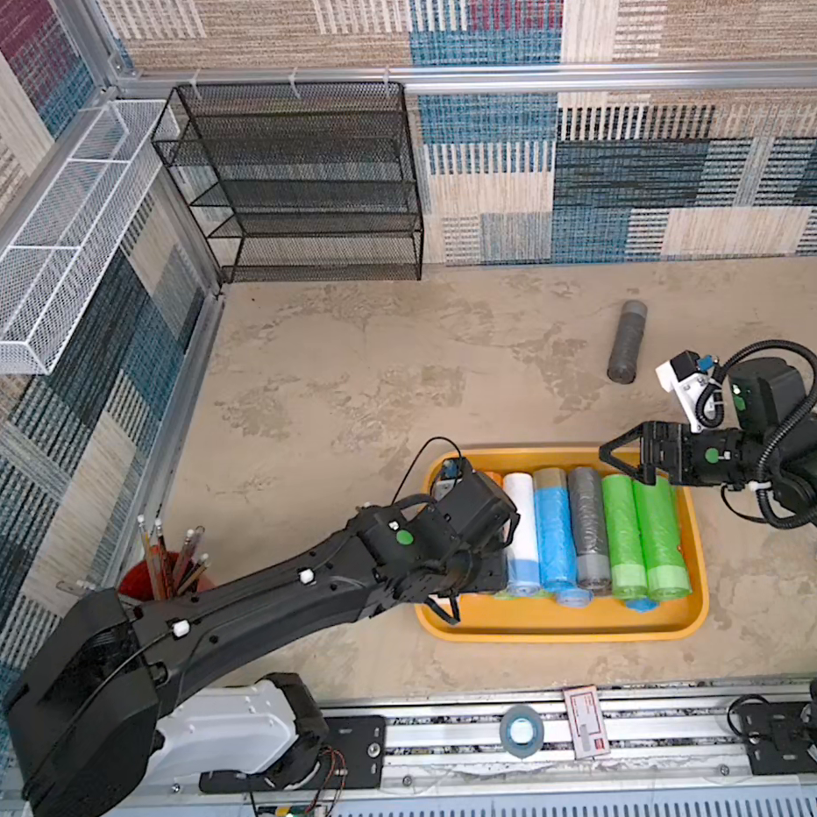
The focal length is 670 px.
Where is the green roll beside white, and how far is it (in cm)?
(627, 562), 80.7 cm
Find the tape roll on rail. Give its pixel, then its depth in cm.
(522, 749), 74.5 cm
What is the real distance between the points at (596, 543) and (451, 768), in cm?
29.5
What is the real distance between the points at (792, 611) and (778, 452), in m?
0.36
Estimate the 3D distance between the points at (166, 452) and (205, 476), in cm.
10.7
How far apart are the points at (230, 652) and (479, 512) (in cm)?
23.8
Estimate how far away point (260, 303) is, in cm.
118.9
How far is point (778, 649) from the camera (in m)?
0.82
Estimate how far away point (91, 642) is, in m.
0.43
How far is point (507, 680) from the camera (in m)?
0.80
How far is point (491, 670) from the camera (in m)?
0.81
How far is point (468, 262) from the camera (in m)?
1.26
